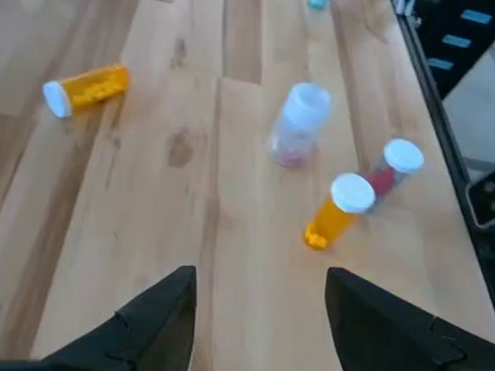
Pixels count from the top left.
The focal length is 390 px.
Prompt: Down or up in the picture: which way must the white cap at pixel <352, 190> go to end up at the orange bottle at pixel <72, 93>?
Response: up

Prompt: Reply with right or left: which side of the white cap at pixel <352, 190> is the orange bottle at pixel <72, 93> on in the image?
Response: left

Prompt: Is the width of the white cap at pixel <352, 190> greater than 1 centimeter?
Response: yes

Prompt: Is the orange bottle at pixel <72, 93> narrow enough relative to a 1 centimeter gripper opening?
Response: no

